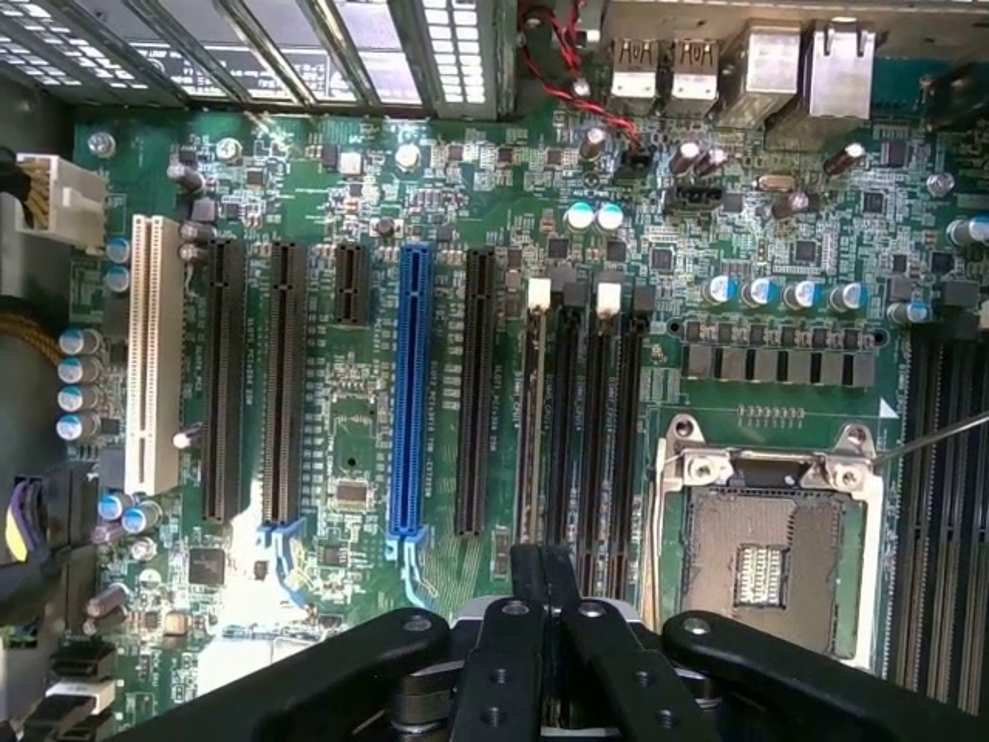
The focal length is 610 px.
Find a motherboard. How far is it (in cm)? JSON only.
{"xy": [404, 348], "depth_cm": 19.2}
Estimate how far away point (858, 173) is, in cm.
19.3
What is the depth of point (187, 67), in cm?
17.1
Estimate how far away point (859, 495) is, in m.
0.195
